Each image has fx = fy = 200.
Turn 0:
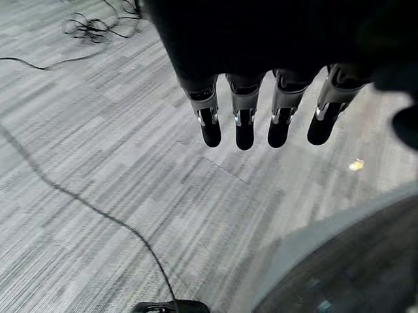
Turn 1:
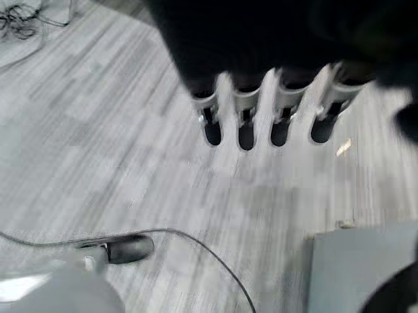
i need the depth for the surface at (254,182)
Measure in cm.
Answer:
Approx. 71.5 cm
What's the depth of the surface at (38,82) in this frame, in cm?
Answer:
Approx. 70.2 cm
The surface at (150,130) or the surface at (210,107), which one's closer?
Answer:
The surface at (210,107)
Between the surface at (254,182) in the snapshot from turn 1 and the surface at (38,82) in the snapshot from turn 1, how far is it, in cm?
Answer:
Approx. 82.7 cm
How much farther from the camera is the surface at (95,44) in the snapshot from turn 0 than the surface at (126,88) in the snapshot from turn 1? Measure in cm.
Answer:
25.3 cm
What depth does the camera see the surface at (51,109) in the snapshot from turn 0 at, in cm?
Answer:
Approx. 75.7 cm
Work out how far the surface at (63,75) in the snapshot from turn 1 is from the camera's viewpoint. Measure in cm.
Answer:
Approx. 73.0 cm
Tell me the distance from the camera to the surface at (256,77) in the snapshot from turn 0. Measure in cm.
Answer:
Approx. 7.0 cm
